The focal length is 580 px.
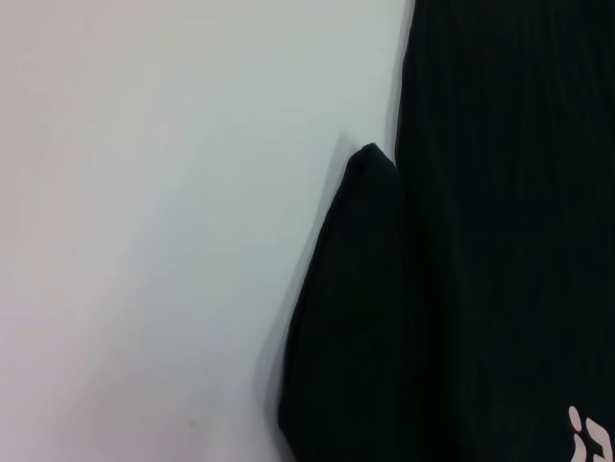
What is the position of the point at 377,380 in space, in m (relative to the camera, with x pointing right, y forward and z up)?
(0.029, 0.219, -0.055)

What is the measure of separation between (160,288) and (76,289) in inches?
0.95

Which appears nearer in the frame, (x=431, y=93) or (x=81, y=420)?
(x=81, y=420)

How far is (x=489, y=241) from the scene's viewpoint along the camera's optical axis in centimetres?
30.8

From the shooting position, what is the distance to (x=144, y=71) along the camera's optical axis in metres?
0.180

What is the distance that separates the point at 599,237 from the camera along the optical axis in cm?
41.4

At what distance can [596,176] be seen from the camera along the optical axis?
0.441 meters

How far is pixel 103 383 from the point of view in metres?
0.148

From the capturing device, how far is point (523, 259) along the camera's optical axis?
0.328 metres

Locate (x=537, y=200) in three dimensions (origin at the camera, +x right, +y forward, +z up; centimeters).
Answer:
(14.4, 36.0, 2.1)

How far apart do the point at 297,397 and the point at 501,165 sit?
0.208 m

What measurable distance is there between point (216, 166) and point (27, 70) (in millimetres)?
61

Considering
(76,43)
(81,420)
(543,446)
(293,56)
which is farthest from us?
(543,446)

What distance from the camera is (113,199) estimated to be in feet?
0.532

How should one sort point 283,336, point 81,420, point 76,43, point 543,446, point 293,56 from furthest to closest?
point 543,446
point 293,56
point 283,336
point 76,43
point 81,420

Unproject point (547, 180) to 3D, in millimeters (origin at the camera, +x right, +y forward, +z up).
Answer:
(157, 377, 34)

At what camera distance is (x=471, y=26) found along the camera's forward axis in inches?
13.89

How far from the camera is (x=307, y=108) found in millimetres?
231

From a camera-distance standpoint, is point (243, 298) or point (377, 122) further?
point (377, 122)

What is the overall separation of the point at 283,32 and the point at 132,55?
7.4 centimetres

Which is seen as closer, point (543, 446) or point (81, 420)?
point (81, 420)

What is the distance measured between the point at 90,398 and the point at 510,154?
0.283 metres

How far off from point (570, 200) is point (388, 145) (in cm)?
19.4
